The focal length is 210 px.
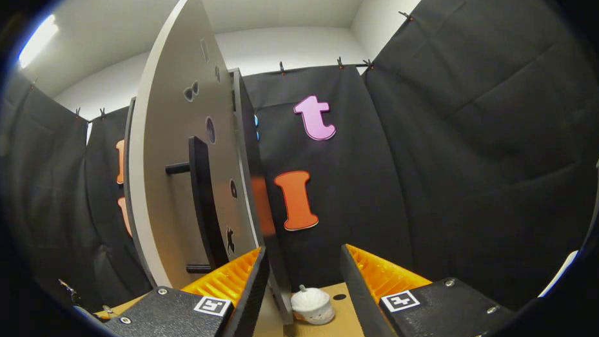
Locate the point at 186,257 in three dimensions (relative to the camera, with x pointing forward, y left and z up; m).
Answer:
(0.134, 0.090, -0.083)

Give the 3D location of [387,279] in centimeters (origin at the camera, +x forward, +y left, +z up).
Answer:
(9.3, -4.9, -7.1)

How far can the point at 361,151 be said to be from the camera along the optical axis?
0.98 m

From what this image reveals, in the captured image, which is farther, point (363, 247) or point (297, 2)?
point (297, 2)

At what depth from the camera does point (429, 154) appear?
758mm

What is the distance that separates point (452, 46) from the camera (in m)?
0.48

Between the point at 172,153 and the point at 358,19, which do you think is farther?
the point at 358,19

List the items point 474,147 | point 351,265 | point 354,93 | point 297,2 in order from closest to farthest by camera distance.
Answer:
point 351,265 < point 474,147 < point 354,93 < point 297,2

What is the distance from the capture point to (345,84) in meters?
1.11

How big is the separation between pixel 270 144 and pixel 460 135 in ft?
2.81

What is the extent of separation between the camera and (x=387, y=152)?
0.97 m

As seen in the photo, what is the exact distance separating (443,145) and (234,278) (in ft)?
2.80

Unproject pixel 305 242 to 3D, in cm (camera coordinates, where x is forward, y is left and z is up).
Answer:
(88.4, -2.9, -38.2)

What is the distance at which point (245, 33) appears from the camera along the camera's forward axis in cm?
190.9

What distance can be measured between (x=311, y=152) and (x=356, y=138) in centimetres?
24.3

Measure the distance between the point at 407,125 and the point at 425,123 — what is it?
0.416ft

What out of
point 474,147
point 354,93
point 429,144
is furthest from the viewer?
point 354,93

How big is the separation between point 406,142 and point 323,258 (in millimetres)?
733

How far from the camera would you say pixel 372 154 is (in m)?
0.97

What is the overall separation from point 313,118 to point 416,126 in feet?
1.74

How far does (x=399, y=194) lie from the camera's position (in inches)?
35.69

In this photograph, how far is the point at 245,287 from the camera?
0.09 meters

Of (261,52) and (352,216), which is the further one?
(261,52)
